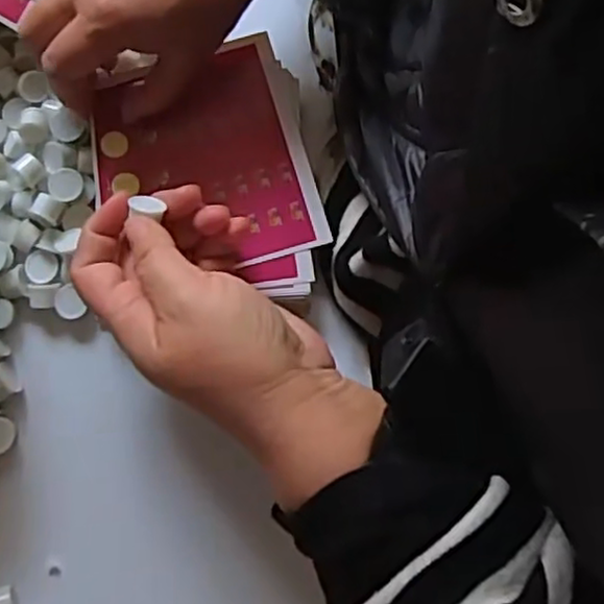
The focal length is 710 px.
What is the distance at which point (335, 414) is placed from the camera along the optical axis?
0.287 m

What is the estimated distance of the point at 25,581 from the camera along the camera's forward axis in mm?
369

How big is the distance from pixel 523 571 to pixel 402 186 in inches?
5.93

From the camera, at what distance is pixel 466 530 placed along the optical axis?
268 millimetres

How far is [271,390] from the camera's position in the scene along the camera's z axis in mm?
277

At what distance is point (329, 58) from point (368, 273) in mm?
129

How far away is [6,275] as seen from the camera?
0.361 meters

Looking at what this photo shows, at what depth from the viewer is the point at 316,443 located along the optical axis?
27.8cm

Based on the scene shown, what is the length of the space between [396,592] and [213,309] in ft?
0.364

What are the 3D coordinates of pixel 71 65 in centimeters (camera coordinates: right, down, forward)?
(-10.4, -10.6, 29.9)

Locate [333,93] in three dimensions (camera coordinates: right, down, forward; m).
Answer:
(0.017, -0.114, 0.377)

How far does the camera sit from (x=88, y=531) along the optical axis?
1.237 ft

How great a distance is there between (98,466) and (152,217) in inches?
5.53

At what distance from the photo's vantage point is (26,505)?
14.61 inches

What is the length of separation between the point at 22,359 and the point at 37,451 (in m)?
0.045

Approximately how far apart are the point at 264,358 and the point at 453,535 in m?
0.085

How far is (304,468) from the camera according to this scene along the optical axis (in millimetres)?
277

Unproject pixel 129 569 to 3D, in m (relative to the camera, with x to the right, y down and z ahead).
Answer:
(-0.087, 0.127, 0.381)
